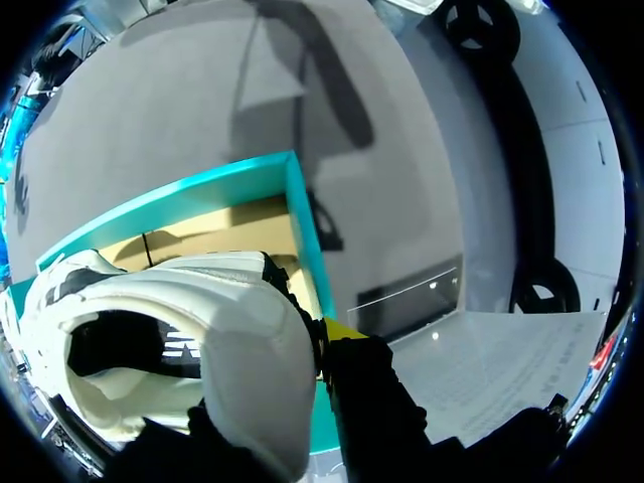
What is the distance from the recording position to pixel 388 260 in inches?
11.48

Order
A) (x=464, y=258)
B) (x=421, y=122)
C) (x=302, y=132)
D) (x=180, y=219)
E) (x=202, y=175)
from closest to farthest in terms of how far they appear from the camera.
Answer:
(x=202, y=175) < (x=180, y=219) < (x=302, y=132) < (x=421, y=122) < (x=464, y=258)

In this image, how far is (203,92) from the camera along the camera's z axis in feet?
0.750

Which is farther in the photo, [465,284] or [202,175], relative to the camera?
[465,284]

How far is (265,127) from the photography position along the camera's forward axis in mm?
250

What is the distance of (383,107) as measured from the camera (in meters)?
0.272

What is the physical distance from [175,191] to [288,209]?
15.4cm

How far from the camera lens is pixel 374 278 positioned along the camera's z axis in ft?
0.953

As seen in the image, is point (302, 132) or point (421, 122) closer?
point (302, 132)

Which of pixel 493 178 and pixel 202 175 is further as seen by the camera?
pixel 493 178

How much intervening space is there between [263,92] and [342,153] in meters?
0.148

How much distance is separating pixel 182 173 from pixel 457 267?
0.460 meters

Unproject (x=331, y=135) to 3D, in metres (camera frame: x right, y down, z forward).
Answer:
(0.022, -0.144, 0.265)

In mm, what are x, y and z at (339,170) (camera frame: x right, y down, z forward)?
(32, -93, 270)

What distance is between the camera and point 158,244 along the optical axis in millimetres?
235

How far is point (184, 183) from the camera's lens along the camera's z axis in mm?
115

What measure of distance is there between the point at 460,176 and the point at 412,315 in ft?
0.843

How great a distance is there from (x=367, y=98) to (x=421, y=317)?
36.5cm

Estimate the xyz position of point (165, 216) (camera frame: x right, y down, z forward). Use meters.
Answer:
(-0.155, -0.025, 0.180)

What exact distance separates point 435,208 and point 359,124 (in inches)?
6.87

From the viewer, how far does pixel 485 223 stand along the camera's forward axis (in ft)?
1.055

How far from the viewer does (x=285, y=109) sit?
0.825 feet

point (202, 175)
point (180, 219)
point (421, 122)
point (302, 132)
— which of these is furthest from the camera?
point (421, 122)
